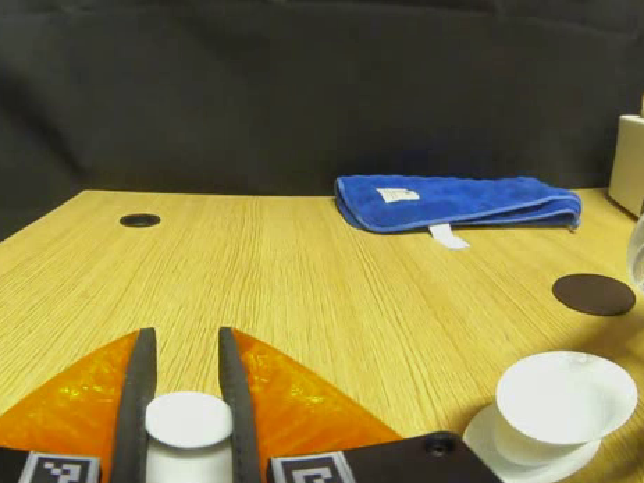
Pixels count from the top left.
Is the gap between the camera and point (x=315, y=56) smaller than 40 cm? no
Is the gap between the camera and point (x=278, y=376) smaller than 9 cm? no
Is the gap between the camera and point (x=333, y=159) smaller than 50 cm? no
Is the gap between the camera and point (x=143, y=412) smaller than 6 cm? no
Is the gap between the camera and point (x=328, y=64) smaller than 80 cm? yes
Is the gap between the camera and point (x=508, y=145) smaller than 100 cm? yes
